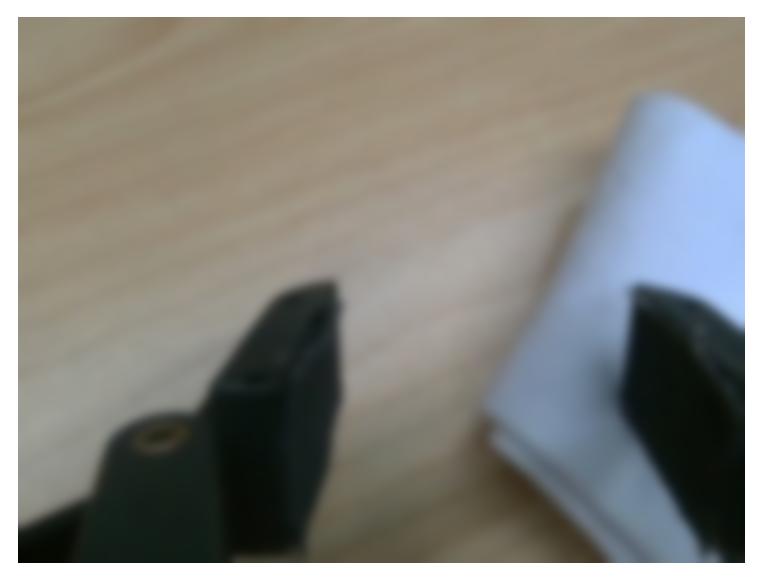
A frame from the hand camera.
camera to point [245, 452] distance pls 7.1 cm
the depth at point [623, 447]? 9.5 cm
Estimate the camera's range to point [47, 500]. 11.1 cm
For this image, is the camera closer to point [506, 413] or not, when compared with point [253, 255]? Yes
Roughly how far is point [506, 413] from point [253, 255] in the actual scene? 6.9 cm
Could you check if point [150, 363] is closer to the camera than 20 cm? Yes
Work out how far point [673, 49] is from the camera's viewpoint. 18.7 cm
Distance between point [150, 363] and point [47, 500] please 2.9 cm
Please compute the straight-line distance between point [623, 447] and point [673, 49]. 14.8 cm
